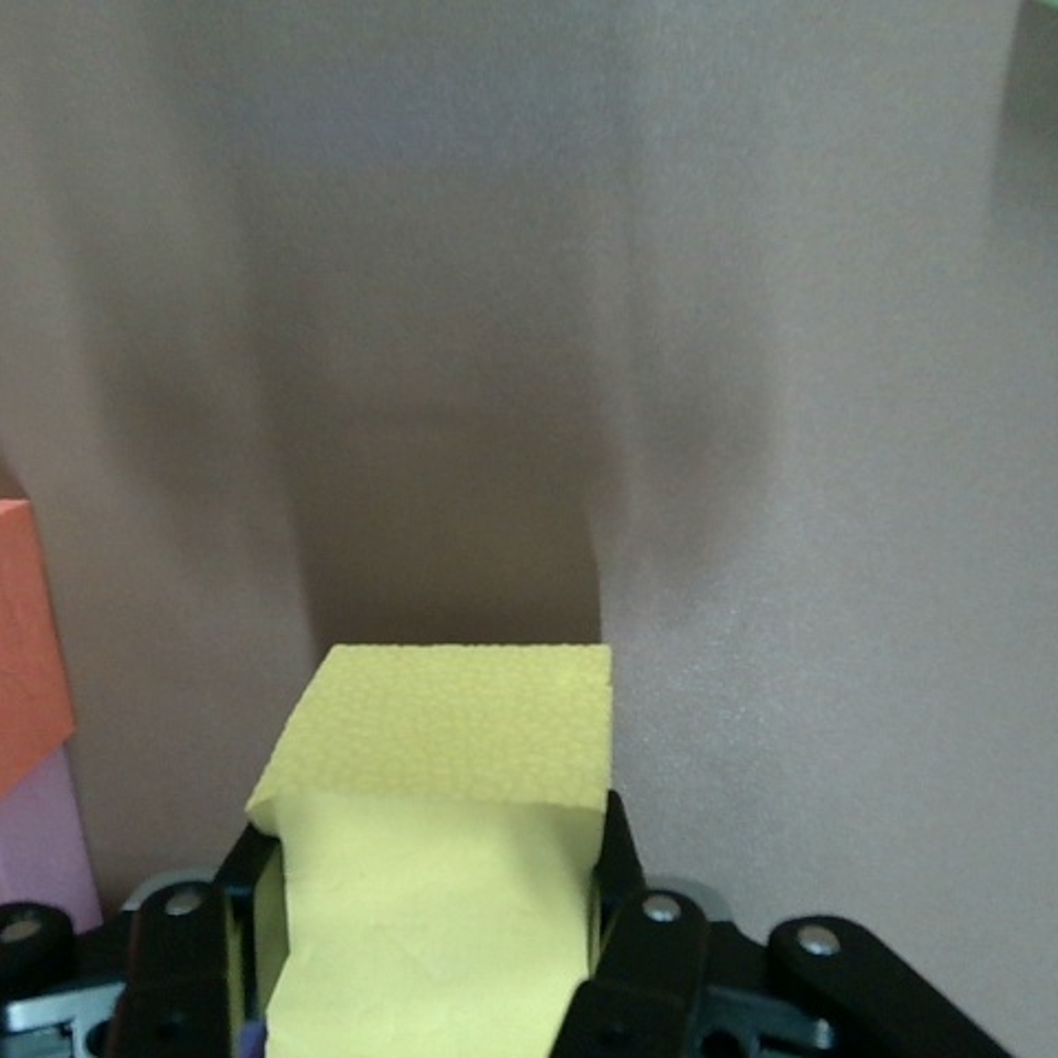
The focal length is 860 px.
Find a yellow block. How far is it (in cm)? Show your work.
Location: (430, 792)
Edge pixels: (285, 851), (596, 851)
Size in the image = 596 - 285 = 311 px
True size ~ 4.8 cm
Depth = focal length * true size / size in the image = 860 * 4.8 / 311 = 13.3 cm
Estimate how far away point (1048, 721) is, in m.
0.188
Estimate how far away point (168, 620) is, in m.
0.208
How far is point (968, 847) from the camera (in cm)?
19.9
